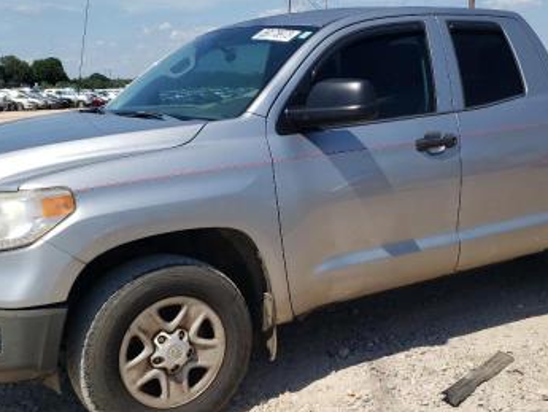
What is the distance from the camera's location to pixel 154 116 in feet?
12.5

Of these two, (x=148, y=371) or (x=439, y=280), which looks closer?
(x=148, y=371)

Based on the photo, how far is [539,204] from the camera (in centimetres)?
449

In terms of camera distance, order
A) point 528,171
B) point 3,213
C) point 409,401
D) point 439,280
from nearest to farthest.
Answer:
point 3,213
point 409,401
point 528,171
point 439,280

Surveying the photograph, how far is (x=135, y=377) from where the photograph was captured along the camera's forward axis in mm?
3292

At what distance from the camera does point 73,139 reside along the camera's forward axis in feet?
10.9

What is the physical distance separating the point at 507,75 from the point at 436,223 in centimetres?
110

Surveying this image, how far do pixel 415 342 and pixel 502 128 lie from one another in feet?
4.49

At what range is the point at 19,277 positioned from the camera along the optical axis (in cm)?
305

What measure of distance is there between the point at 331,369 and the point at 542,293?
2068 millimetres

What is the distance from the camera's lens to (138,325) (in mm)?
3262

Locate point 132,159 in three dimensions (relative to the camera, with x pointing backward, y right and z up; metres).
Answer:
(-3.25, -0.60, 0.19)

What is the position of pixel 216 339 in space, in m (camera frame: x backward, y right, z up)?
(-3.47, -0.26, -0.62)

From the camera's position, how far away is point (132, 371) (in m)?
3.28

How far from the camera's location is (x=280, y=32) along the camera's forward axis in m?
4.11

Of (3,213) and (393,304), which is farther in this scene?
(393,304)

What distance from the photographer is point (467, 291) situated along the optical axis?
5.38 meters

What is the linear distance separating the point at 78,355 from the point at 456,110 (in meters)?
2.37

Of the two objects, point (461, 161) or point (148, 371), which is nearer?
point (148, 371)

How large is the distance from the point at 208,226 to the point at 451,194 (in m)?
1.46

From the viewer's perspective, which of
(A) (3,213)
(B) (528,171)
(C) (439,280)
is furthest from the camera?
(C) (439,280)

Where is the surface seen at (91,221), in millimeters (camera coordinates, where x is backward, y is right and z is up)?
(-3108, -742, -66)

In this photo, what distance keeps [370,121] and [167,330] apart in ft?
4.86
